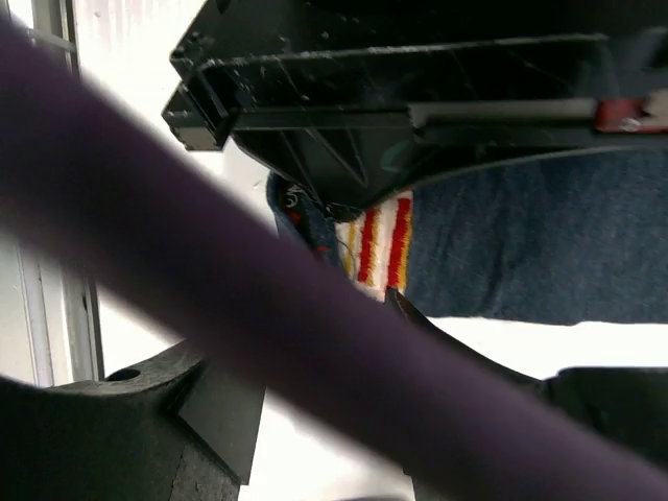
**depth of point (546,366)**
Somewhere near 19.9 cm.

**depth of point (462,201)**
Somewhere near 16.6 cm.

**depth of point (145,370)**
Somewhere near 8.0 cm.

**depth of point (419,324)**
Somewhere near 10.8 cm.

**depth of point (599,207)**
Somewhere near 16.4 cm.

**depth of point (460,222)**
Somewhere near 17.0 cm.

